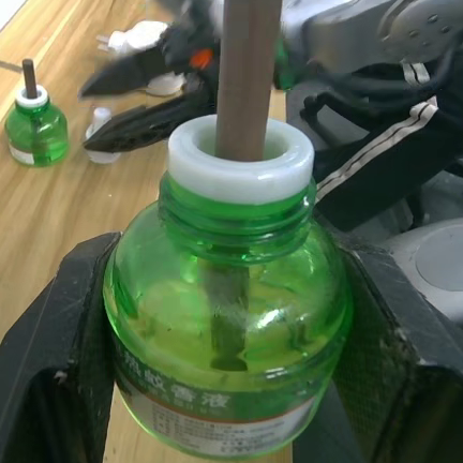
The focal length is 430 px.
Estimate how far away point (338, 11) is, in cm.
23.7
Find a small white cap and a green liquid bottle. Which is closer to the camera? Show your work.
Small white cap: at (271, 180), depth ≈ 6.0 cm
Green liquid bottle: at (35, 127), depth ≈ 29.7 cm
Comparison: 6.0 < 29.7
Closer: small white cap
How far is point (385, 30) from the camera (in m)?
0.24
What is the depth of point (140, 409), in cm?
7.3
